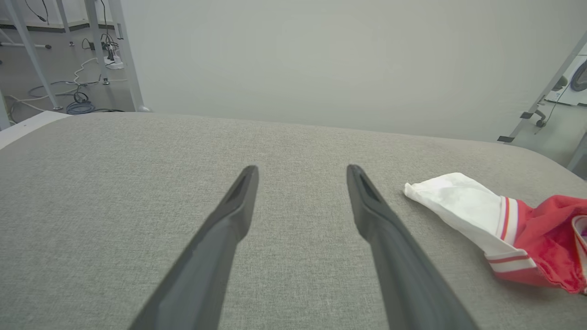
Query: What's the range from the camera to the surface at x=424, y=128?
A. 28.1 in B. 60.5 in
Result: A
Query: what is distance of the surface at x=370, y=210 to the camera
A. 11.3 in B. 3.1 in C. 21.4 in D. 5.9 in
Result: B
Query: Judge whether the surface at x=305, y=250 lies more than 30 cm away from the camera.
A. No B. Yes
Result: A
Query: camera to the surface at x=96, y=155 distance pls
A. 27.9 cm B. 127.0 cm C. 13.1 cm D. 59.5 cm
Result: A
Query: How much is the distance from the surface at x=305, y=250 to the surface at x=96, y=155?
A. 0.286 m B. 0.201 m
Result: A
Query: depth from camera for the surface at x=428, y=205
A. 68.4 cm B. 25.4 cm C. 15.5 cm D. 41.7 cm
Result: B
